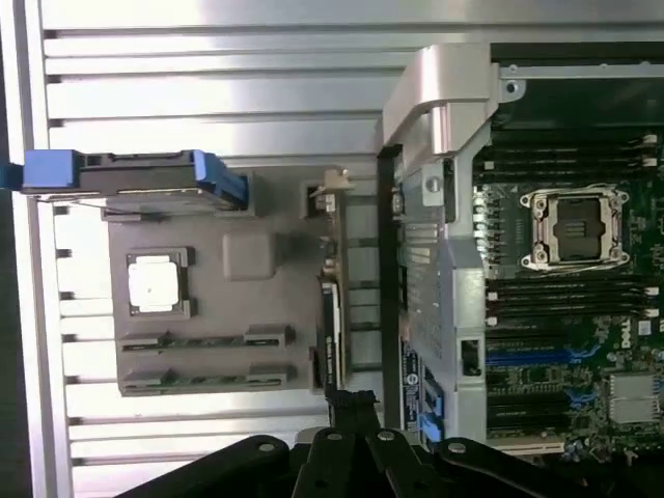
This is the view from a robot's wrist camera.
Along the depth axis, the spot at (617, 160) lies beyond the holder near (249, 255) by 13.1 centimeters.
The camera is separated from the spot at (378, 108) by 38.3 centimeters.
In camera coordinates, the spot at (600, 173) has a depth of 36.9 centimeters.
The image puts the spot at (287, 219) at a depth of 37.4 centimeters.
